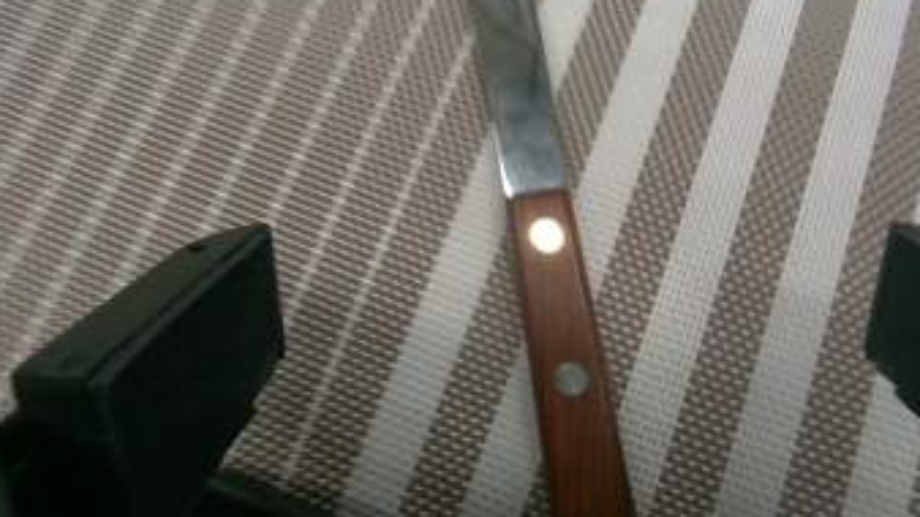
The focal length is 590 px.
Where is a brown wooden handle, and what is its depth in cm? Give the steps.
Location: (592, 499)
Opposite edges: (532, 372), (602, 358)
Size in pixels = sqrt((602 - 532)**2 + (372 - 358)**2) = 71 px
Actual size ~ 1.3 cm
Depth = focal length * actual size / size in pixels = 590 * 1.3 / 71 = 10.8 cm
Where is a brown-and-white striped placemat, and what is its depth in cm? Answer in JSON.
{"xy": [210, 77], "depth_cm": 13.4}
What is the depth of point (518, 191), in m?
0.116
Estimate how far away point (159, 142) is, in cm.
13.1
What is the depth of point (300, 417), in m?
0.116
